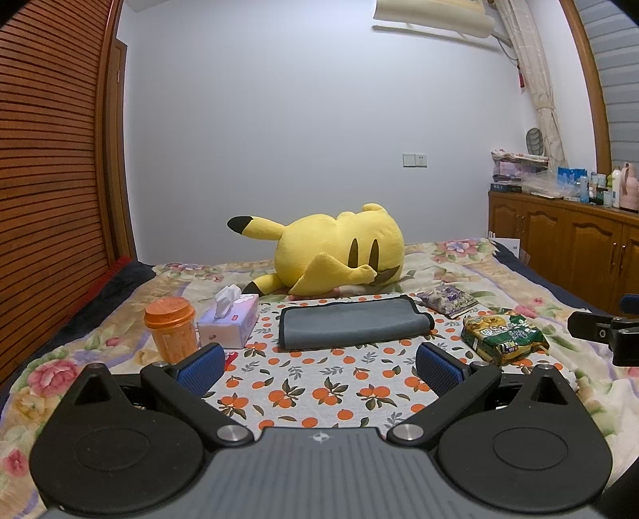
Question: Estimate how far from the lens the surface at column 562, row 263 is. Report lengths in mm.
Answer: 1181mm.

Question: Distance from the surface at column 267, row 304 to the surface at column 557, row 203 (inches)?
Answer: 58.9in.

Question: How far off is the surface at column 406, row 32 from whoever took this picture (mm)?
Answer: 1477mm.

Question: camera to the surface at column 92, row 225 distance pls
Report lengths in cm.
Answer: 73.8cm.

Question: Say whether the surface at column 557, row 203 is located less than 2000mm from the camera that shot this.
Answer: Yes.

